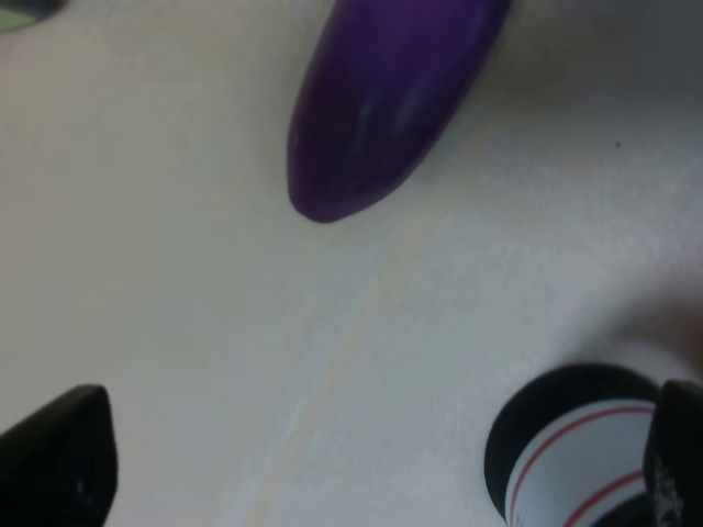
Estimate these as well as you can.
Find an eggplant and give the pixel. Not visible? Then just say "absent".
Answer: column 385, row 99
